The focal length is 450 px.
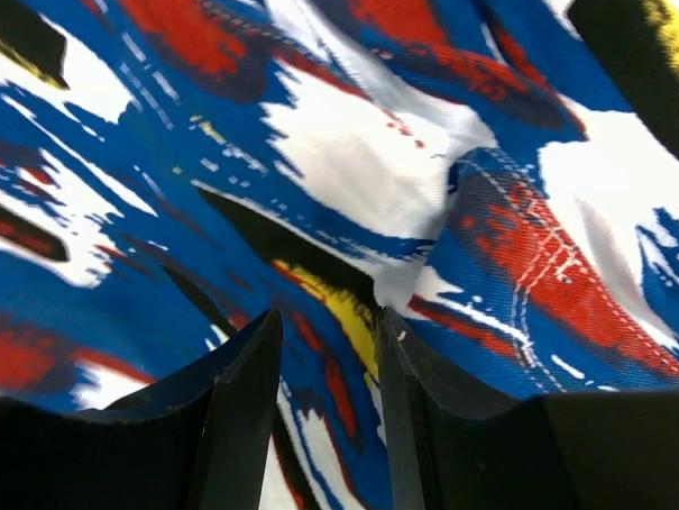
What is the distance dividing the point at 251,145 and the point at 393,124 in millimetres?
49

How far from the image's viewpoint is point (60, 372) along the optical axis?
203 mm

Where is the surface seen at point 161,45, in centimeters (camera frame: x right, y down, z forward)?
(-6.2, -7.3, 15.4)

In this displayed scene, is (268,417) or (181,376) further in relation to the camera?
(268,417)

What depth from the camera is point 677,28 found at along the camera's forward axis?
125 millimetres

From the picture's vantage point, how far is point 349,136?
0.473 feet

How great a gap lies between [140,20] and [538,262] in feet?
0.504

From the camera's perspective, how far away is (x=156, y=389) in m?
0.082

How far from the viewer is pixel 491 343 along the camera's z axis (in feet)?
0.426

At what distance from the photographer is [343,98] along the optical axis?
5.77 inches

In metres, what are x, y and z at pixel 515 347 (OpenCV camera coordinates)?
(0.053, 0.028, 0.132)

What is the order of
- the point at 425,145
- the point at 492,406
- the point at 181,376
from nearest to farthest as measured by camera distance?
the point at 492,406 < the point at 181,376 < the point at 425,145

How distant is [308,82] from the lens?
0.148 m

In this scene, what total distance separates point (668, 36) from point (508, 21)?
0.044 m

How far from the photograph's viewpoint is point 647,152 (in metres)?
0.133

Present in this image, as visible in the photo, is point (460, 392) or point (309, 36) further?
point (309, 36)

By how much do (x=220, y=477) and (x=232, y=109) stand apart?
0.390 feet

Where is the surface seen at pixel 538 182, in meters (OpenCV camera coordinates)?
(0.058, -0.021, 0.129)

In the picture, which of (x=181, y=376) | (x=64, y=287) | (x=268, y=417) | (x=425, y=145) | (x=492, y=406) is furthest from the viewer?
(x=64, y=287)

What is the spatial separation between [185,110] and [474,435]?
15.0 centimetres

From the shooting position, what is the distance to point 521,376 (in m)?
0.133

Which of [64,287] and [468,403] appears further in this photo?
[64,287]
